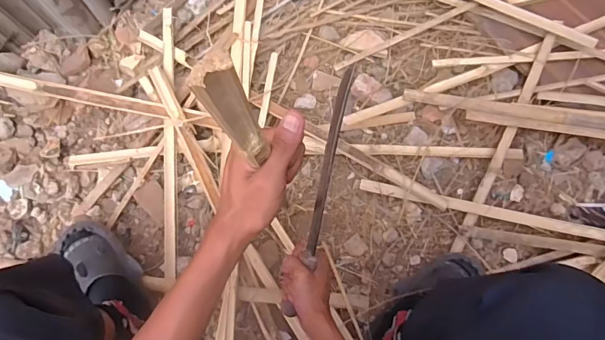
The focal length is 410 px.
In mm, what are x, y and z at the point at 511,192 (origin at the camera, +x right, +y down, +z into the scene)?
(466, 50, 921)

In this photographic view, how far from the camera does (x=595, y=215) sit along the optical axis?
895 millimetres

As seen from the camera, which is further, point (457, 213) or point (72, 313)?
point (457, 213)

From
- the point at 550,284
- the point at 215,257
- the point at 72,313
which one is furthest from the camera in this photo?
the point at 72,313

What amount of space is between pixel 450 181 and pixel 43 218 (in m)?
0.922

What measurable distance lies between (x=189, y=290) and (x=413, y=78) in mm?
823

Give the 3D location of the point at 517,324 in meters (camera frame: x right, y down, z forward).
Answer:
(0.229, 0.165, 0.440)

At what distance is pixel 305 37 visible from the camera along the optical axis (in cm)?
101.7

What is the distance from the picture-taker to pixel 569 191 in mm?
941

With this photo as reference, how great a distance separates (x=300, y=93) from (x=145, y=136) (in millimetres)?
381

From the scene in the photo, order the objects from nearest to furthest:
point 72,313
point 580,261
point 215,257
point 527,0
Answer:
point 215,257 → point 72,313 → point 580,261 → point 527,0

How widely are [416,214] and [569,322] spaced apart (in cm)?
50.9

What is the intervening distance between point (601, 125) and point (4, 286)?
1.084 m

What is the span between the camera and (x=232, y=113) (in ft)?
0.761

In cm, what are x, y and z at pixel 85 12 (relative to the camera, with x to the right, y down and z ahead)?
(-50.9, -36.9, 97.3)

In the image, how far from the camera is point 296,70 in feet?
3.337

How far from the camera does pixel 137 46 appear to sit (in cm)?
101.3

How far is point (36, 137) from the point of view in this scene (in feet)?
3.188

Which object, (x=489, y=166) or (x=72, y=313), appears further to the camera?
(x=489, y=166)

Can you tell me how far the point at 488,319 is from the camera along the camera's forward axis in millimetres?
461

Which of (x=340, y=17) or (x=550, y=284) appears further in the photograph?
(x=340, y=17)

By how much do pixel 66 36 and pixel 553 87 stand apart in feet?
3.776

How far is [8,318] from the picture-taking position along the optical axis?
39.4cm
